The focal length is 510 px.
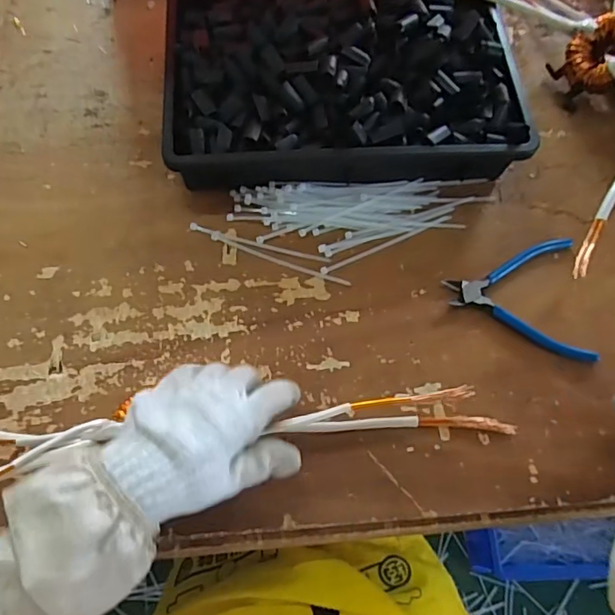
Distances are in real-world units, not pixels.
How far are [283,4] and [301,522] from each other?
525 mm

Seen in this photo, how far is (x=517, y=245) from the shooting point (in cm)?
54.1

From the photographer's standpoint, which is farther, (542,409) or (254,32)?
(254,32)

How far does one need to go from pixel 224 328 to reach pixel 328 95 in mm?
257

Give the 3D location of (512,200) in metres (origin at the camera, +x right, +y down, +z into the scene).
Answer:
(0.220, -0.115, 0.559)

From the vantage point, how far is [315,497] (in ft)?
1.396

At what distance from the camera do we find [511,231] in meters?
0.546

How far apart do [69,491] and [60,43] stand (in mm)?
562

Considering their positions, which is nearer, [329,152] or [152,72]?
[329,152]

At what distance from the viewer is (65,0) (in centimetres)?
63.9

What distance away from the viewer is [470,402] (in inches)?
18.44

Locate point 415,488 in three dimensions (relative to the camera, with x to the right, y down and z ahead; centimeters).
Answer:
(9.2, 15.4, 43.5)

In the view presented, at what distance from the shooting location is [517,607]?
1.062 metres

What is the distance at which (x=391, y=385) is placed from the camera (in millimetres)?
469

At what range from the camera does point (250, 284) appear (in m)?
0.498

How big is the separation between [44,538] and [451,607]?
385mm

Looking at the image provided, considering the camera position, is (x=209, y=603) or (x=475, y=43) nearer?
(x=209, y=603)

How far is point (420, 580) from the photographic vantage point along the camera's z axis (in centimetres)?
47.1

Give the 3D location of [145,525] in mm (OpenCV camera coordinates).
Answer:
(-99, 133, 302)

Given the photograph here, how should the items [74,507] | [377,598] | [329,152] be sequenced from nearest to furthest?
[74,507] → [377,598] → [329,152]

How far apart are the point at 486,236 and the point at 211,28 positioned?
14.43 inches

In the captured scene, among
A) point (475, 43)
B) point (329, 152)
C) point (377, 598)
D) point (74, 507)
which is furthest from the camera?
point (475, 43)

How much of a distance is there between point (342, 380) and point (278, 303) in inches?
3.81
